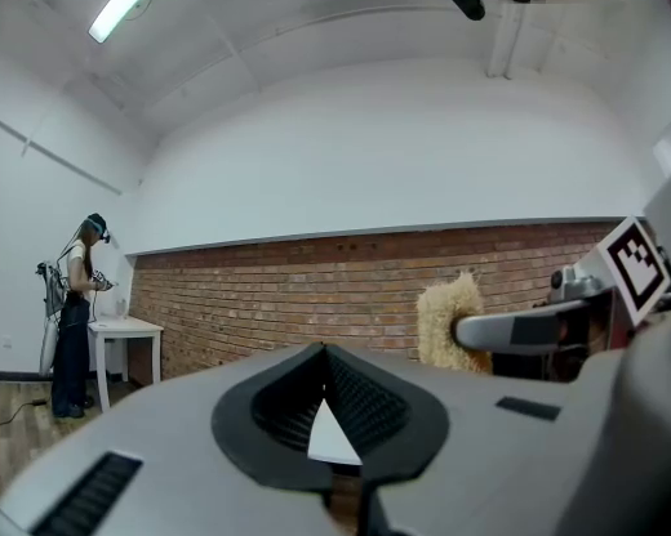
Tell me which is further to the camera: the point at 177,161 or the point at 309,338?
the point at 177,161

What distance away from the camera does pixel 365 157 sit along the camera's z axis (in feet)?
3.46

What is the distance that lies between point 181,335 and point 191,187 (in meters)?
1.27

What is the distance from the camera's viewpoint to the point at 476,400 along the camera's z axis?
4.9 cm

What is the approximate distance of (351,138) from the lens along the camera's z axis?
3.606 ft

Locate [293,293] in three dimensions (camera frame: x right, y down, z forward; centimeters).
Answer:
(-25.0, 15.4, 115.4)

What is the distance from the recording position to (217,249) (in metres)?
1.34

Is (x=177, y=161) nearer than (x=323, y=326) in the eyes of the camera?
No

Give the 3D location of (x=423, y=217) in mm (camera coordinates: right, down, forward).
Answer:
(455, -254, 938)

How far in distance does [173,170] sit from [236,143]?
2.867 ft

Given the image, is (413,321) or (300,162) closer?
(413,321)

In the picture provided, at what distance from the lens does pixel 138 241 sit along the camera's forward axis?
1.44 meters

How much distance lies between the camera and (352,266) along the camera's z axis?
111.3 centimetres

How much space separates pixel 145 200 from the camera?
1544 mm

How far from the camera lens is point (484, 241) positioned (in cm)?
98.5

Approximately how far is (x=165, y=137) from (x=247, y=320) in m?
2.76

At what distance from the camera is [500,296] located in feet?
3.01

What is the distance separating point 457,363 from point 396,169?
3.643 ft

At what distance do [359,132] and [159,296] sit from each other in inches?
85.91

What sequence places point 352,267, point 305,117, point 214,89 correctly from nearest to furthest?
point 352,267 → point 305,117 → point 214,89

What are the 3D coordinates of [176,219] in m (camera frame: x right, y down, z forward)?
(-1.362, -0.393, 1.334)

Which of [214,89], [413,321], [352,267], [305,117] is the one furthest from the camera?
[214,89]

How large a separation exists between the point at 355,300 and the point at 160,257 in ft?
6.19
